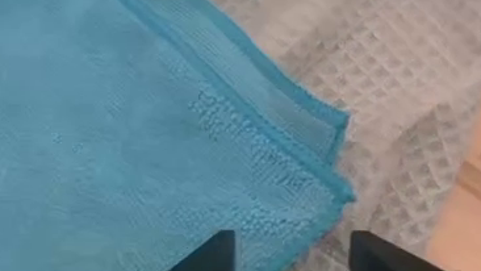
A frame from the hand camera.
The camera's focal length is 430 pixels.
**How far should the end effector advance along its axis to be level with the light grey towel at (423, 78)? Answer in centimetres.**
7.8 centimetres

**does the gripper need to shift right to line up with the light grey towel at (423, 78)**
yes

